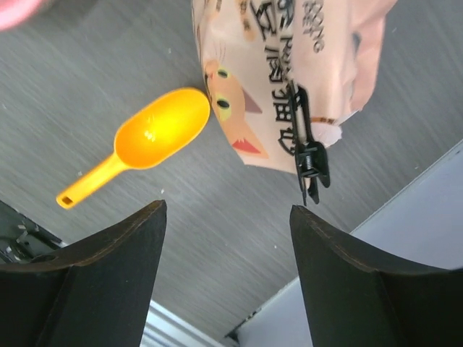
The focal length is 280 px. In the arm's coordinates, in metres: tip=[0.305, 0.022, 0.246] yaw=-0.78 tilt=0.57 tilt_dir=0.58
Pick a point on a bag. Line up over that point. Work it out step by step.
Bag: at (256, 45)
Going straight down, the gripper lands at: (206, 131)
Error right in the image ≈ 0.032 m
Error up in the image ≈ 0.090 m
Image right, in the arm's axes = (cos(yaw), sin(yaw)) = (cos(-0.78), sin(-0.78)) = (0.711, -0.703)
Image up, in the arm's axes = (-sin(yaw), cos(yaw)) = (0.703, 0.711)
Move = error right × image right + error up × image up = 0.032 × (0.711, -0.703) + 0.090 × (0.703, 0.711) = (0.086, 0.041) m
Target = tip + move = (0.305, 0.022) + (0.086, 0.041) = (0.391, 0.063) m
Length of the move = √(0.086² + 0.041²) = 0.095 m
Lined up to begin with (within 0.02 m)? 0.095 ≥ 0.02, so no
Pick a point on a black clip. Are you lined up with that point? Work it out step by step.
Black clip: at (311, 155)
Going straight down, the gripper lands at: (206, 131)
Error right in the image ≈ 0.067 m
Error up in the image ≈ 0.013 m (measured parallel to the ground, though from here the point appears below the landing spot)
Image right, in the arm's axes = (cos(yaw), sin(yaw)) = (cos(-0.78), sin(-0.78)) = (0.711, -0.703)
Image up, in the arm's axes = (-sin(yaw), cos(yaw)) = (0.703, 0.711)
Move = error right × image right + error up × image up = 0.067 × (0.711, -0.703) + 0.013 × (0.703, 0.711) = (0.057, -0.038) m
Target = tip + move = (0.305, 0.022) + (0.057, -0.038) = (0.362, -0.016) m
Length of the move = √(0.057² + (-0.038)²) = 0.069 m
Lined up (within 0.02 m)? 0.069 ≥ 0.02, so no
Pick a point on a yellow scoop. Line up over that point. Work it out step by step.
Yellow scoop: at (169, 123)
Going straight down, the gripper lands at: (206, 131)
Error right in the image ≈ -0.044 m
Error up in the image ≈ 0.016 m
Image right, in the arm's axes = (cos(yaw), sin(yaw)) = (cos(-0.78), sin(-0.78)) = (0.711, -0.703)
Image up, in the arm's axes = (-sin(yaw), cos(yaw)) = (0.703, 0.711)
Move = error right × image right + error up × image up = -0.044 × (0.711, -0.703) + 0.016 × (0.703, 0.711) = (-0.020, 0.042) m
Target = tip + move = (0.305, 0.022) + (-0.020, 0.042) = (0.285, 0.064) m
Length of the move = √((-0.020)² + 0.042²) = 0.047 m
Lined up to begin with (within 0.02 m)? 0.047 ≥ 0.02, so no
